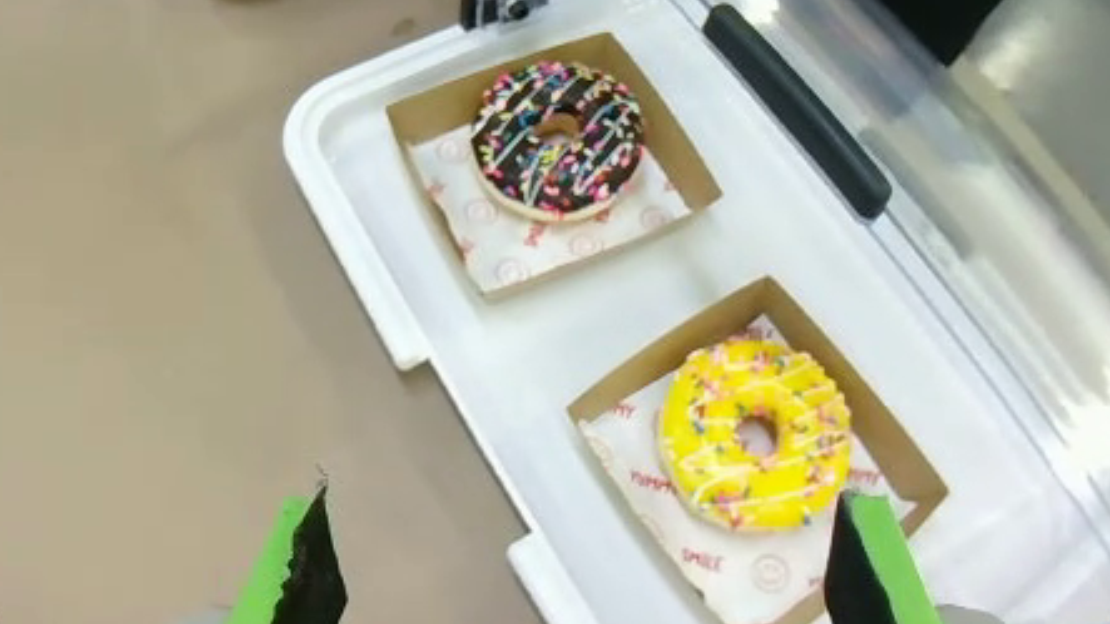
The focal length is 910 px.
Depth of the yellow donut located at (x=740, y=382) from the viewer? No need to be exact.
Around 417 millimetres.
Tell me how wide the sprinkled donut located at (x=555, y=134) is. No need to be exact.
Around 90 millimetres.
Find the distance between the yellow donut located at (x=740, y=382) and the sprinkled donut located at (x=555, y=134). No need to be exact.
Around 164 millimetres.
